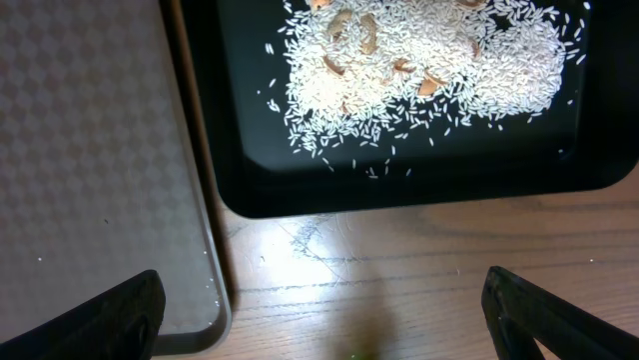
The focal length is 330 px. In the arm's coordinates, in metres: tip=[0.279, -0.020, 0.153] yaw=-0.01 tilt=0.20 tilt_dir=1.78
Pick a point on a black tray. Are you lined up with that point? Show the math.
Black tray: pixel (571, 153)
Where the gripper would land: (326, 173)
Error right in the picture ≈ 0.182 m
Error up in the picture ≈ 0.019 m
Picture right, in the arm's axes = (cos(yaw), sin(yaw)) = (cos(-0.01), sin(-0.01)) = (1.000, -0.010)
Picture up, in the arm's axes = (-sin(yaw), cos(yaw)) = (0.010, 1.000)
Move = error right × picture right + error up × picture up = 0.182 × (1.000, -0.010) + 0.019 × (0.010, 1.000) = (0.182, 0.017) m
Target = tip + move = (0.279, -0.020) + (0.182, 0.017) = (0.461, -0.003) m
Distance to move = √(0.182² + 0.017²) = 0.183 m
Lined up (within 0.02 m)? 0.183 ≥ 0.02, so no
